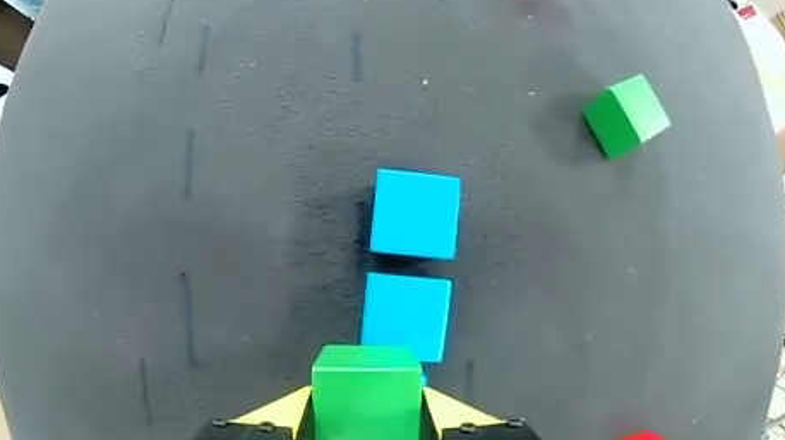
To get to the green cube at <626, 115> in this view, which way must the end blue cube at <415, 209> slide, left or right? right
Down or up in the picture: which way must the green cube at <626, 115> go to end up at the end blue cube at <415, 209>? down
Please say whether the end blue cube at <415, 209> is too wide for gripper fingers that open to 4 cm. no
